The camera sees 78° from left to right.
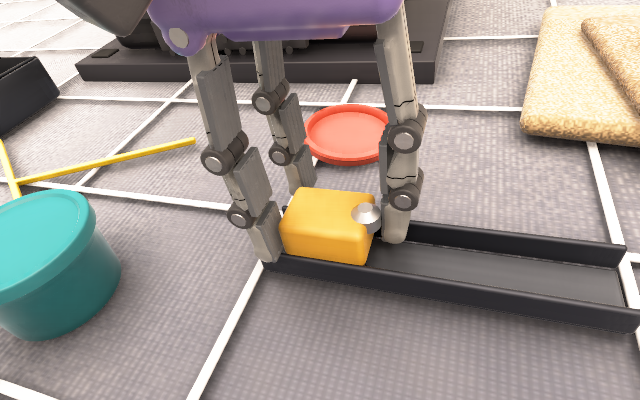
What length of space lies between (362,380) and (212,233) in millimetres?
148

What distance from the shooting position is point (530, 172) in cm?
28.3

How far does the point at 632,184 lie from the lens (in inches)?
10.26

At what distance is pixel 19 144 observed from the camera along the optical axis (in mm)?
433

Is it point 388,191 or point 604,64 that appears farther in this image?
point 604,64

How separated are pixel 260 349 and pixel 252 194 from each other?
0.086 meters

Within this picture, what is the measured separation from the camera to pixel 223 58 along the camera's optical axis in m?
0.162

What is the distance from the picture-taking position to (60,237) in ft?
0.737

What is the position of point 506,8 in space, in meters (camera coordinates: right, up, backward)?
(0.238, 0.245, -0.509)

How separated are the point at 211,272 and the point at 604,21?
0.399 meters

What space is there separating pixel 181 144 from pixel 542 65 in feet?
1.067

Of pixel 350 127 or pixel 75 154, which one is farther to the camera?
pixel 75 154

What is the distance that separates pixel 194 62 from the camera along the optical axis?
0.507 feet

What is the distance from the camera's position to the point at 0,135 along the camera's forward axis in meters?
0.441

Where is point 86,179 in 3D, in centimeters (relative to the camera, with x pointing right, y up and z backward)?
(-20.6, 1.8, -35.2)

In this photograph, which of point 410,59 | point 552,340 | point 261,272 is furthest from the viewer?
point 261,272

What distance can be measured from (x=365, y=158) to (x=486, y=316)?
0.147 metres

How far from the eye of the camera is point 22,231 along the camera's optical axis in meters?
0.234

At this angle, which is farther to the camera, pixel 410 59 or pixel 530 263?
pixel 530 263

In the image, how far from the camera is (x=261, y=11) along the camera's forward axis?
0.123m

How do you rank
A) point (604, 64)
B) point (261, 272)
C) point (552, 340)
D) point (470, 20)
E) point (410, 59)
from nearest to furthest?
1. point (410, 59)
2. point (552, 340)
3. point (261, 272)
4. point (604, 64)
5. point (470, 20)

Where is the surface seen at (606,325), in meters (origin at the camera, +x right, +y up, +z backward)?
(0.132, -0.058, -0.183)

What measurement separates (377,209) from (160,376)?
0.477 feet
